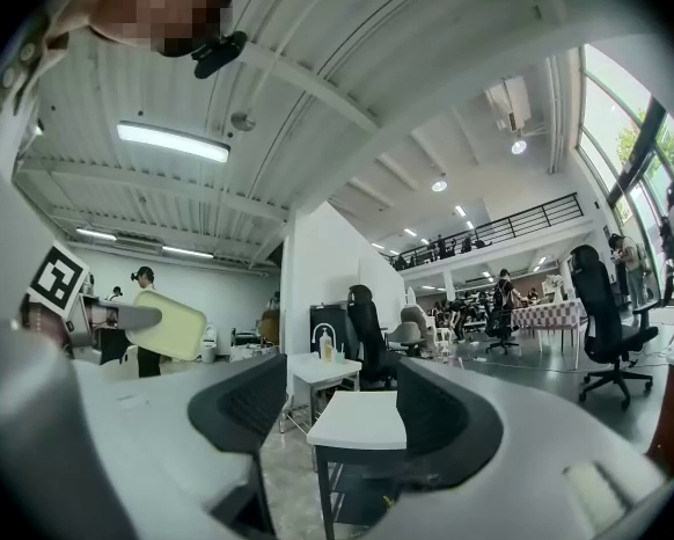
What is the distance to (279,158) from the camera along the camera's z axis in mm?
1727

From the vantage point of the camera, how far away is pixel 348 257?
12.163 ft

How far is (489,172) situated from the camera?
4.43 m

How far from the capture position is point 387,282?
436.7 cm

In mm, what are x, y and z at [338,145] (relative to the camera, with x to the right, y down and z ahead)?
(14, -1312, 1612)

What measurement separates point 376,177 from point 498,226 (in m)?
4.70

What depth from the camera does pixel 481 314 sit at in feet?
16.18

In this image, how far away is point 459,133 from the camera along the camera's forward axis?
12.311 ft

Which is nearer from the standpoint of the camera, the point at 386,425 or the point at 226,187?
the point at 386,425

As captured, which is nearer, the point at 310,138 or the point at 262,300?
the point at 310,138

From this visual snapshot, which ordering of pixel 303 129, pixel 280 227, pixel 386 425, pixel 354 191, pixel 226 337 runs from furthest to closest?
pixel 354 191 > pixel 226 337 > pixel 280 227 > pixel 303 129 > pixel 386 425

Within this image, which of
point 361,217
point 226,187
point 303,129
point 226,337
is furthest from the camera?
point 361,217

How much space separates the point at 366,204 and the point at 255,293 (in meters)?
5.76

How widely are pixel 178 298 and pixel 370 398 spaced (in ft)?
16.61

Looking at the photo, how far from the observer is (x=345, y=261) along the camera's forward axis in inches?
142.28

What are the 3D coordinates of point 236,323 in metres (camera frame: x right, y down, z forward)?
(-2.744, 1.471, 4.301)

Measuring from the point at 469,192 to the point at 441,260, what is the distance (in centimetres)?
270.9

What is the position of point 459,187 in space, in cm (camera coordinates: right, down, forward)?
(454.0, -310.1, 534.8)

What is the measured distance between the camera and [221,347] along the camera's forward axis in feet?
12.88

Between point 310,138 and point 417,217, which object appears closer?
point 310,138

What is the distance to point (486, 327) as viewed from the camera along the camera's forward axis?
246.3 centimetres

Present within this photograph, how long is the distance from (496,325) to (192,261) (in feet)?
22.60

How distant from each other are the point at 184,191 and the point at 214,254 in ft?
6.92
